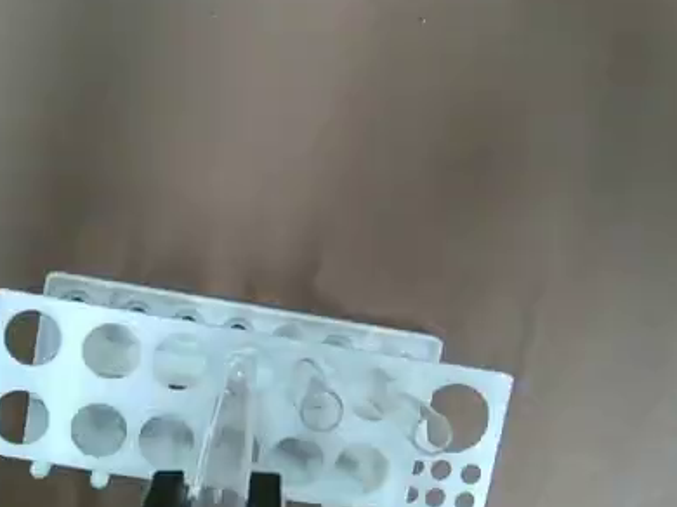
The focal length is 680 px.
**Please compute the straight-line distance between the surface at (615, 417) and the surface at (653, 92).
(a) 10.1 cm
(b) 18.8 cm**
b

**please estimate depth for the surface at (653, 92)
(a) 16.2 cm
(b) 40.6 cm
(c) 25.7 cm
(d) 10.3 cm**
b

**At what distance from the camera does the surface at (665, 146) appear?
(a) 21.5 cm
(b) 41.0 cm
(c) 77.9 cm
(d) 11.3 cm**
b

